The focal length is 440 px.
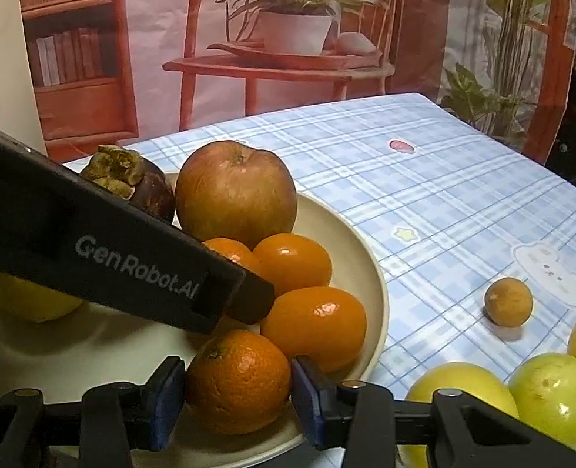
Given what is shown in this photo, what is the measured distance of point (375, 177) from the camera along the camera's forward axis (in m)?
0.342

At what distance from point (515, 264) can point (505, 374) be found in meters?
0.097

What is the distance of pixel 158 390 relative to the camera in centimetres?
9.8

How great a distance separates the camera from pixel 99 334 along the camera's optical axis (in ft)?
0.611

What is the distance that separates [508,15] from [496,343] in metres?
0.897

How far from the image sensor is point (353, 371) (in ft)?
0.543

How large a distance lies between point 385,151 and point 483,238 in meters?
0.134

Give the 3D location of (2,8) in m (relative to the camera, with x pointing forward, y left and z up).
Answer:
(0.839, 0.710, 0.601)

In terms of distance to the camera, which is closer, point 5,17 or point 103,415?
point 103,415

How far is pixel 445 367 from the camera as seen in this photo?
0.146 meters

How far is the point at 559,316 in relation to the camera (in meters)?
0.225

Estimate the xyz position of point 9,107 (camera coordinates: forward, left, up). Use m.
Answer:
(1.001, 0.760, 0.365)

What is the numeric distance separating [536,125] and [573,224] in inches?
31.57

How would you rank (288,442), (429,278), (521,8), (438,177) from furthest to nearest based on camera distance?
1. (521,8)
2. (438,177)
3. (429,278)
4. (288,442)

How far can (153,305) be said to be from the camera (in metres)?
0.085

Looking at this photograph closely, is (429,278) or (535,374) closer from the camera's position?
(535,374)

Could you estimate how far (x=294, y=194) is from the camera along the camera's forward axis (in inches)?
8.86

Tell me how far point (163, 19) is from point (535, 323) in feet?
2.496

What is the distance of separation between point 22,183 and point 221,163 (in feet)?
0.514

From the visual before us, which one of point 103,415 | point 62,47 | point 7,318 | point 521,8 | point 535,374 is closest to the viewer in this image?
point 103,415

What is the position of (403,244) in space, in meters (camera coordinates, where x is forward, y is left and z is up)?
(0.271, -0.073, -0.006)

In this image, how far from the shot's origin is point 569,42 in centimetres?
84.0

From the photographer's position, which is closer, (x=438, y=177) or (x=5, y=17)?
(x=438, y=177)
